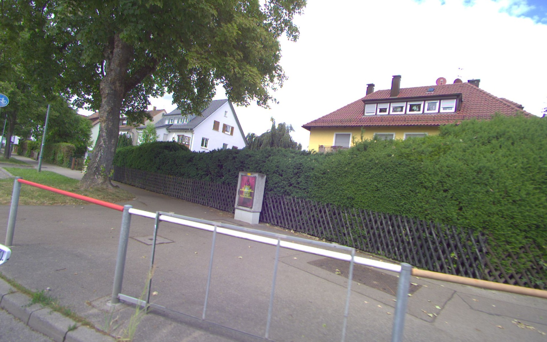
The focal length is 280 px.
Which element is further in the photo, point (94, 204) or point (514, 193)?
point (94, 204)

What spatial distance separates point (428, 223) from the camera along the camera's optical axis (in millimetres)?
5515

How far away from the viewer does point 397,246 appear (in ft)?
19.5

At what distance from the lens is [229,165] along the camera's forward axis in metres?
10.1

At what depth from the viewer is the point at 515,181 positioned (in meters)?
4.85

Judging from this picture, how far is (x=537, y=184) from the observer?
481 centimetres

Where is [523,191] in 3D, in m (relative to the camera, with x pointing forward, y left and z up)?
(4.80, -4.25, -0.21)

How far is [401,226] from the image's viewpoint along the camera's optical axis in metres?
5.87

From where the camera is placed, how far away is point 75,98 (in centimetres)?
1462

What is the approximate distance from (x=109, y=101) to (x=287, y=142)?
3832 cm

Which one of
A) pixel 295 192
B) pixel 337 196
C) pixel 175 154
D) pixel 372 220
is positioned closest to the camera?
pixel 372 220

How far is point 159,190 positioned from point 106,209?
536 centimetres

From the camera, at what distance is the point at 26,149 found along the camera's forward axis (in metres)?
40.0

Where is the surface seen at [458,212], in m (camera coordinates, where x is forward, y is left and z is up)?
(5.24, -3.43, -0.60)

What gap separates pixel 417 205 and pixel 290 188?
3.38m

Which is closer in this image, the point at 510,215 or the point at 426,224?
the point at 510,215

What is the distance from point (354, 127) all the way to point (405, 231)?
17.9 metres

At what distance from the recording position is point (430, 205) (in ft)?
18.2

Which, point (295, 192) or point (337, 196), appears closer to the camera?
point (337, 196)

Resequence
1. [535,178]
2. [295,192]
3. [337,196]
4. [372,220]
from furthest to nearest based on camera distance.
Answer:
1. [295,192]
2. [337,196]
3. [372,220]
4. [535,178]

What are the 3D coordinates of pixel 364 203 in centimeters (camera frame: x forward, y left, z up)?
(651, -208, -56)

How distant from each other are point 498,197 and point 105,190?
10677 millimetres

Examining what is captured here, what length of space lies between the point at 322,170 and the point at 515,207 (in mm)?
3875
